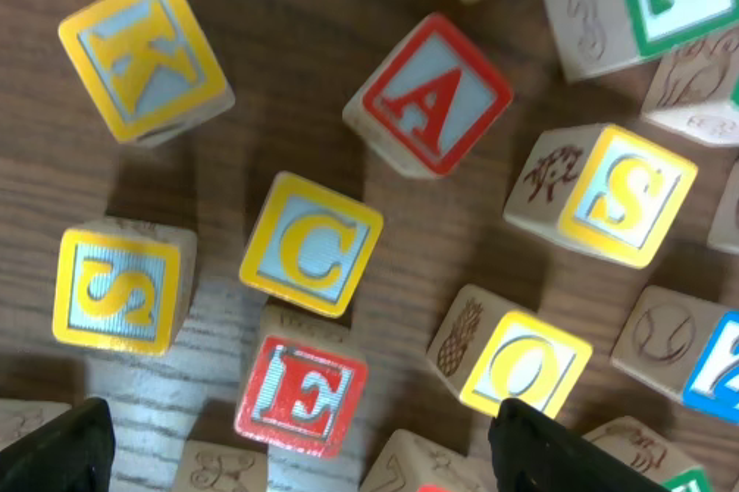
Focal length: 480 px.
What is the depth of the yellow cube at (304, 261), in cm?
12.4
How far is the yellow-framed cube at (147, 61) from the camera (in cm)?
11.3
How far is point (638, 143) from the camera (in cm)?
12.2
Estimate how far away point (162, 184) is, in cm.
14.6
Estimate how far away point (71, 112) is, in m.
0.140
